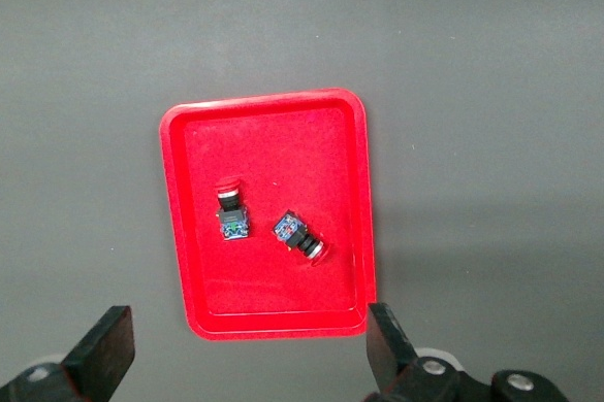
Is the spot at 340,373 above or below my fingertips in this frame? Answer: The spot at 340,373 appears below the fingertips in the frame.
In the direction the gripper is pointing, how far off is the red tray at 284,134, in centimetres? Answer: 37.7 centimetres in the pointing direction.
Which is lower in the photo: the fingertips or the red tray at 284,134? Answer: In the photo, the fingertips appear lower than the red tray at 284,134.
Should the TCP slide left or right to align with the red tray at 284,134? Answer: I'm going with right.
